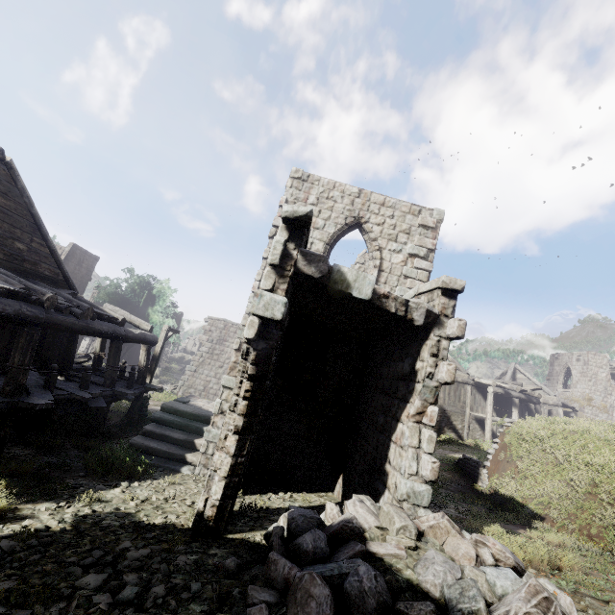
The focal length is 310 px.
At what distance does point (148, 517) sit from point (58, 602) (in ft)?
8.30

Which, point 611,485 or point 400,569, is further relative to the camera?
point 611,485

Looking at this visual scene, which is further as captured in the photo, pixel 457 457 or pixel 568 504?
pixel 457 457

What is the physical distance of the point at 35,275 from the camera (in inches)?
409

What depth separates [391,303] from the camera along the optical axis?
572 cm

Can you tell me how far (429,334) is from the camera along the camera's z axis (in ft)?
19.6

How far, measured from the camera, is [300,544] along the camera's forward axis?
3746mm

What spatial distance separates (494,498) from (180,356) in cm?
6745

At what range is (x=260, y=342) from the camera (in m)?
4.72

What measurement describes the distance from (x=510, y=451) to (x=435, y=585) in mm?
11642

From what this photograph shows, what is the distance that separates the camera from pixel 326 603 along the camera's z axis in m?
2.99

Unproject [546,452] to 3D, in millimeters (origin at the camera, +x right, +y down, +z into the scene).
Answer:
(8202, 4968, 10562)

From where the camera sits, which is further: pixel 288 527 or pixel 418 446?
pixel 418 446

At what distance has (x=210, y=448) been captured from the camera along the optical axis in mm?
9672

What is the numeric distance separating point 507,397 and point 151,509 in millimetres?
29248

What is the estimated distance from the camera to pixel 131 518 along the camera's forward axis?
523 centimetres

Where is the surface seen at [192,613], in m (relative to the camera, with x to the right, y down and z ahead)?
(-1.14, 3.05, 3.06)

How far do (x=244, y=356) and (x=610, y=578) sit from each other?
22.8ft

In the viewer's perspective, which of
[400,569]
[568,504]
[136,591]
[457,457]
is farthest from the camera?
[457,457]

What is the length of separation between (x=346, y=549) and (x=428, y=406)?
9.65ft

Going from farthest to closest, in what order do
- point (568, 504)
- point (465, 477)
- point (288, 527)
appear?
point (465, 477)
point (568, 504)
point (288, 527)

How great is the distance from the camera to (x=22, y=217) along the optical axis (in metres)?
9.52

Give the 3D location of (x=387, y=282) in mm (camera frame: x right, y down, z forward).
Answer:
(2881, -880, 11039)
